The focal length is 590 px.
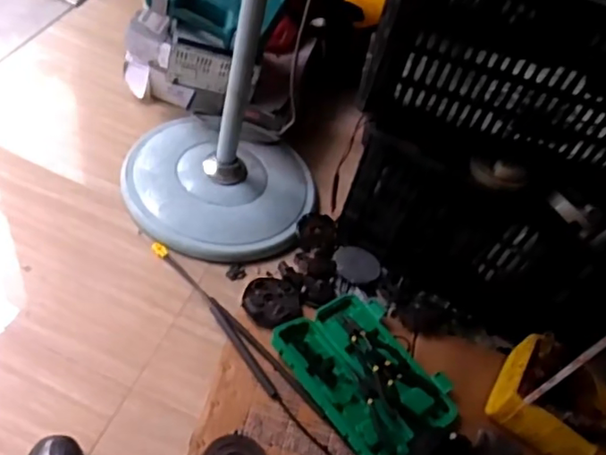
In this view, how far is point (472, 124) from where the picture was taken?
1049mm

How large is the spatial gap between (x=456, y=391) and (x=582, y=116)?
49.8cm

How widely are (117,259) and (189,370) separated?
274mm

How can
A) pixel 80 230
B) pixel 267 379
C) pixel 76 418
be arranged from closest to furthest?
1. pixel 76 418
2. pixel 267 379
3. pixel 80 230

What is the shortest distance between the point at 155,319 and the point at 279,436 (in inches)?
12.14

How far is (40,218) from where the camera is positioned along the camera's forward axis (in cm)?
112.0

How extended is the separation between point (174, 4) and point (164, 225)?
0.42m

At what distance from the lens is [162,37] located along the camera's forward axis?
135.5 centimetres

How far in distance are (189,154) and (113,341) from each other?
453 millimetres

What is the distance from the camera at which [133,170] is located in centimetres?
122.4

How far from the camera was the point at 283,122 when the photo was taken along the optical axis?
1.34m

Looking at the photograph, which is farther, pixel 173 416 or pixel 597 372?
pixel 597 372

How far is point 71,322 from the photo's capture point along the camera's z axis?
1.00m

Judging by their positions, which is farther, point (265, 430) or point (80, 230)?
point (80, 230)

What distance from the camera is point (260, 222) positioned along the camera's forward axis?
1.17m

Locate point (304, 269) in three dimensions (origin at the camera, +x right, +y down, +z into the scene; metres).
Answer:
(0.001, 0.088, 1.149)

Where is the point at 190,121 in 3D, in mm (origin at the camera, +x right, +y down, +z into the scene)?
(-252, -227, 1344)

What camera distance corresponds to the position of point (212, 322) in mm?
1042

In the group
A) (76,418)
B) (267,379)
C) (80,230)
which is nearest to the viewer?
(76,418)

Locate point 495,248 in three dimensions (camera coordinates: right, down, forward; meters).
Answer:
(0.348, 0.045, 1.099)

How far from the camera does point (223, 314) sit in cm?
105.6

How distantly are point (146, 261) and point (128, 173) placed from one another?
0.21 metres

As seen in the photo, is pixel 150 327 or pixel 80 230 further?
pixel 80 230
